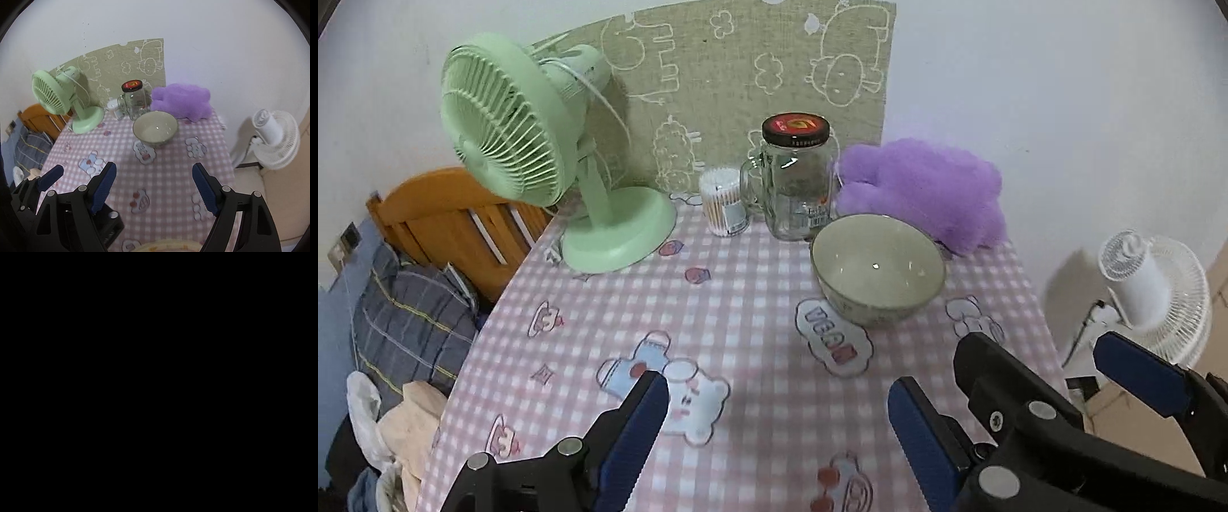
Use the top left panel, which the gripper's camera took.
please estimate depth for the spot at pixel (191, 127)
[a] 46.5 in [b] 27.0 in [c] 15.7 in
c
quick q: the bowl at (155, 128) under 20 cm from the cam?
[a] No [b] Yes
a
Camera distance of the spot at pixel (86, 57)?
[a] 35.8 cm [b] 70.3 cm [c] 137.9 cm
a
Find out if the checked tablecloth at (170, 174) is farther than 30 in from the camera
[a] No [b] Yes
a
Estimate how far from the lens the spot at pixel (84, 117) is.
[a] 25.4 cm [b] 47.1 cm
b
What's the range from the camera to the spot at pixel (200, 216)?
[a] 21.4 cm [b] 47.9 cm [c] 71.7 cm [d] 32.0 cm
a
